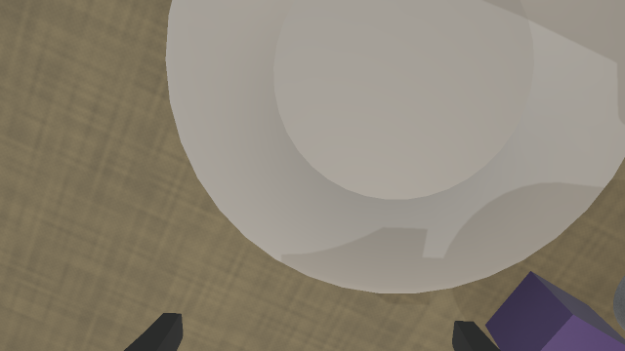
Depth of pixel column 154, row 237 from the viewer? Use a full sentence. The distance between the camera and pixel column 154, row 237 comes out to 0.191 metres.
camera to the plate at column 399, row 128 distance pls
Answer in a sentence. The plate at column 399, row 128 lies at roughly 0.170 metres from the camera.
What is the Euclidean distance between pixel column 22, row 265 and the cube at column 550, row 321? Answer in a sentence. Measured in 3D, the distance from pixel column 22, row 265 to the cube at column 550, row 321 is 0.234 metres.
